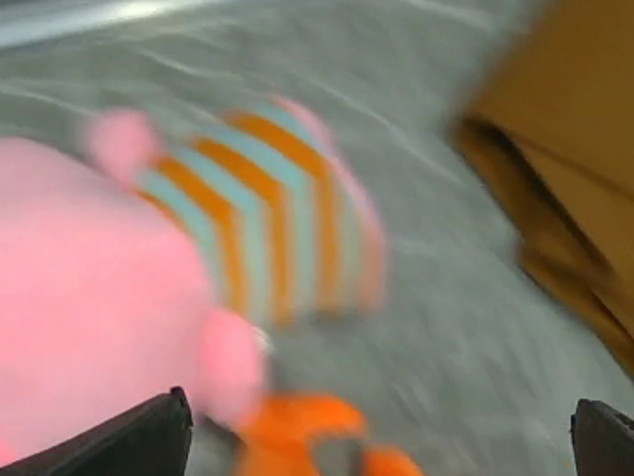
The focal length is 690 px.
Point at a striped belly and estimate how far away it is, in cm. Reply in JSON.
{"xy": [281, 225], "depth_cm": 26.8}
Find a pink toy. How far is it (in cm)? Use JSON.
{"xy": [44, 295], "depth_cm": 22.9}
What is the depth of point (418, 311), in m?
0.352
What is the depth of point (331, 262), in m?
0.284
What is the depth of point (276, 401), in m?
0.297
